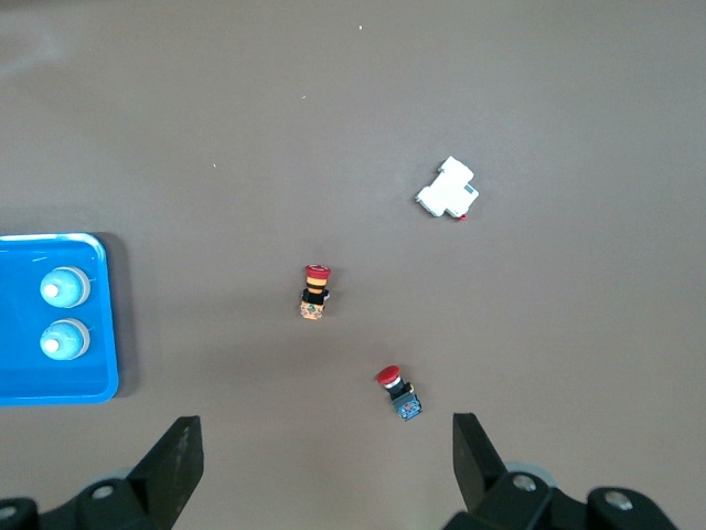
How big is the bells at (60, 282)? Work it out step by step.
Real span ≈ 6.4 cm
Opposite edges: (49, 271), (81, 303)
Span in the image = sqrt((81 - 49)^2 + (303 - 271)^2) = 45 px
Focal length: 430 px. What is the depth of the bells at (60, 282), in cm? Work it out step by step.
Depth = focal length * real span / span in the image = 430 * 6.4 / 45 = 61.2 cm
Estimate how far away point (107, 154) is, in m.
0.64
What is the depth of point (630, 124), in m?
0.62
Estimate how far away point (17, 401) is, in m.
0.65
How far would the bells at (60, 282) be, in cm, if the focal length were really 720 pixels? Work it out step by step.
Depth = focal length * real span / span in the image = 720 * 6.4 / 45 = 102.4 cm
